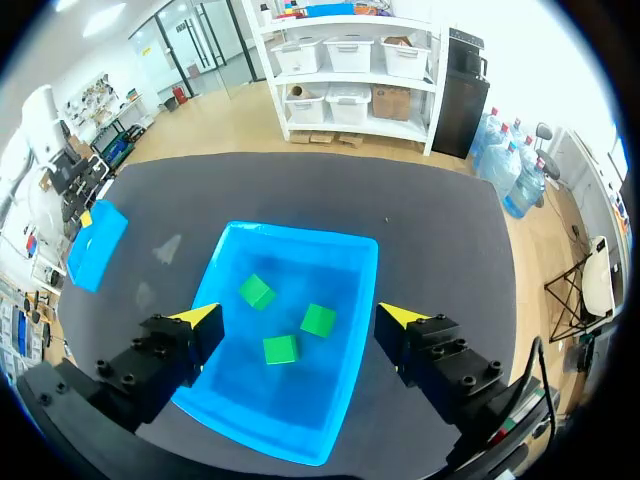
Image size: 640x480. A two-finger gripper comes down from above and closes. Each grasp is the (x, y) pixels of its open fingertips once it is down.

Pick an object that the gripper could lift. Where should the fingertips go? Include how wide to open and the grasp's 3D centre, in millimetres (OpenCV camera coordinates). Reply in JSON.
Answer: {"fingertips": [[254, 324], [268, 268]], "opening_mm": 75, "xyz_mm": [-59, 79, 255]}

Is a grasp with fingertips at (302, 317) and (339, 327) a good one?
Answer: Yes

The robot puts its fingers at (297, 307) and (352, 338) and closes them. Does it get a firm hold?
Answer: No

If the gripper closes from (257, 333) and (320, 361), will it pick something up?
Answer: Yes

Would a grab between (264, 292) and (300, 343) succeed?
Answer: No

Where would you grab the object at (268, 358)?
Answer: [[271, 332], [301, 367]]

